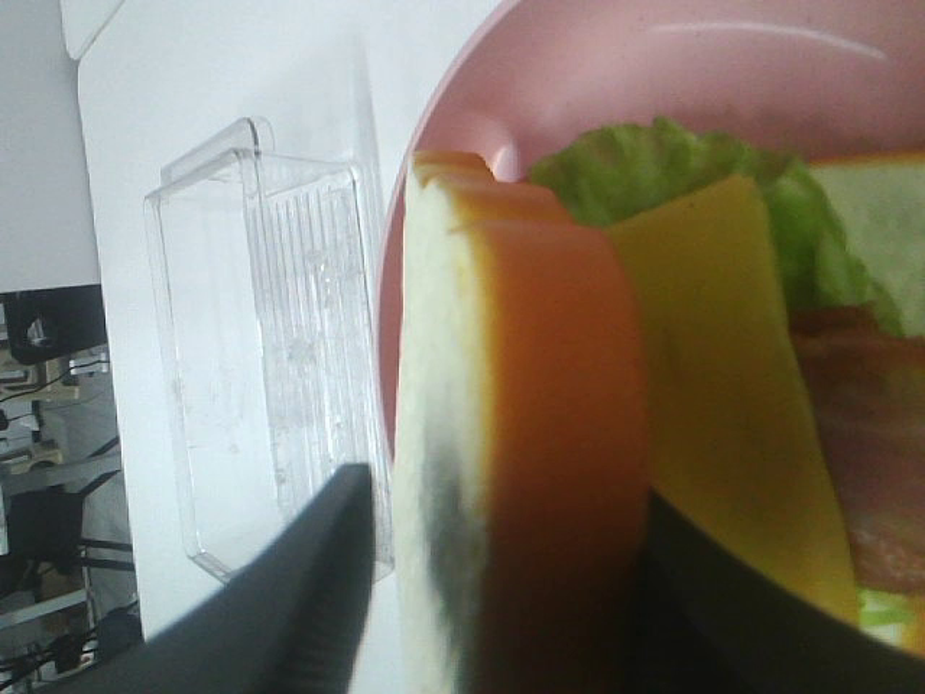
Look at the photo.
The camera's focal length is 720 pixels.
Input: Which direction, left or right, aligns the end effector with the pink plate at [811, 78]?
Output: right
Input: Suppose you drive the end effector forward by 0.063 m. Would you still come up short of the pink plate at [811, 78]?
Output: nope
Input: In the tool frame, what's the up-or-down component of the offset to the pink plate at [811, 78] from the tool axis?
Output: 0.066 m up
